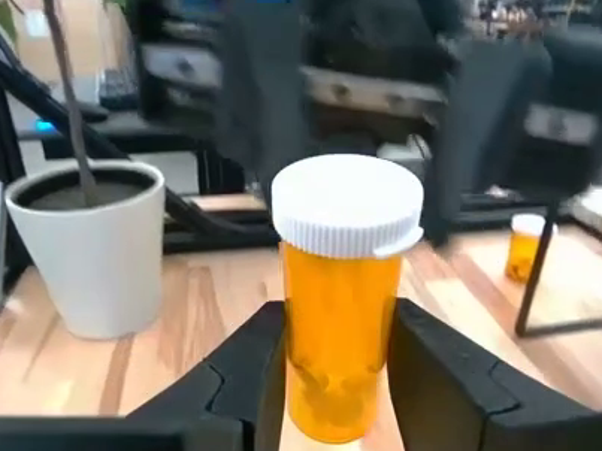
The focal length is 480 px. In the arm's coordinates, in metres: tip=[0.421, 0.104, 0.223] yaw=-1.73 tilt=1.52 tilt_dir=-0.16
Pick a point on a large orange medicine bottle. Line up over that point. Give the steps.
Large orange medicine bottle: pixel (344, 318)
Where the gripper would land: (331, 318)
Offset right in the image ≈ 0.002 m
Offset up in the image ≈ -0.016 m
Image right, in the arm's axes = (cos(yaw), sin(yaw)) = (cos(-1.73), sin(-1.73)) = (-0.159, -0.987)
Image up, in the arm's axes = (-sin(yaw), cos(yaw)) = (0.987, -0.159)
Move = offset right × image right + offset up × image up = 0.002 × (-0.159, -0.987) + (-0.016) × (0.987, -0.159) = (-0.016, 0.001) m
New position = tip + move = (0.421, 0.104) + (-0.016, 0.001) = (0.405, 0.105) m
Length of the move = √((-0.016)² + 0.001²) = 0.016 m
Already lined up (within 0.02 m)? 0.016 < 0.02, so yes
